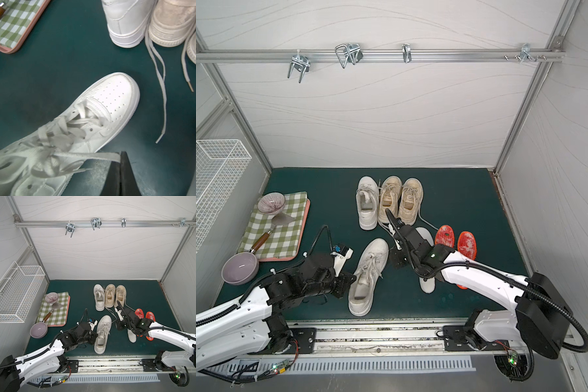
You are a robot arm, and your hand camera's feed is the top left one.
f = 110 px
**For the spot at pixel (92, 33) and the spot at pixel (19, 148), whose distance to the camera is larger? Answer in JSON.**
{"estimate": "spot at pixel (92, 33)"}

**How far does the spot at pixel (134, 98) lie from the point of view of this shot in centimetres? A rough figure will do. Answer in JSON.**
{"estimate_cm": 18}

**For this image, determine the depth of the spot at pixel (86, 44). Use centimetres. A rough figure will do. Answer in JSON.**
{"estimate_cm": 29}

